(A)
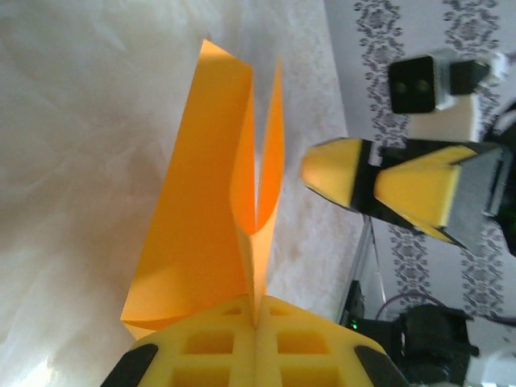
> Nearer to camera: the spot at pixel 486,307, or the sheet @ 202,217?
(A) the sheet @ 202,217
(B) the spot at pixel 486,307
(A) the sheet @ 202,217
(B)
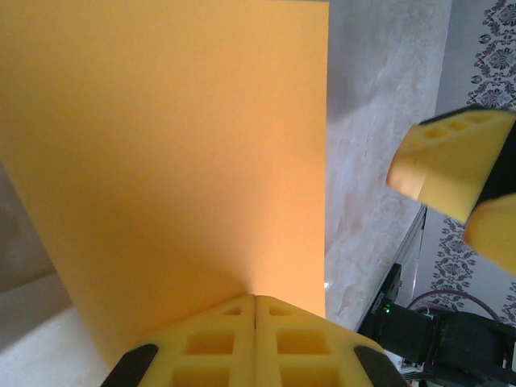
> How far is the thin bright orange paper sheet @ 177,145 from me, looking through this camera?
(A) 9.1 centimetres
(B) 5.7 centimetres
(A) 9.1 centimetres
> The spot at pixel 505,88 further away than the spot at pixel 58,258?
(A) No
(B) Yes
(B) Yes
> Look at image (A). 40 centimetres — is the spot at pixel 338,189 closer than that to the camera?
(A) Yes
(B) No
(A) Yes
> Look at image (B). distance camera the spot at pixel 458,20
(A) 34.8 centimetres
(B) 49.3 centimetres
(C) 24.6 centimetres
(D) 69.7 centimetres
(B) 49.3 centimetres
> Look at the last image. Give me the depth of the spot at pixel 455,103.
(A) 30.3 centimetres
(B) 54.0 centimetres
(B) 54.0 centimetres
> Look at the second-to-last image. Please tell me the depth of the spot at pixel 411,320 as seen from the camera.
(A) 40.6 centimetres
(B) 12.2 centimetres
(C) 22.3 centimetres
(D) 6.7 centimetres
(A) 40.6 centimetres
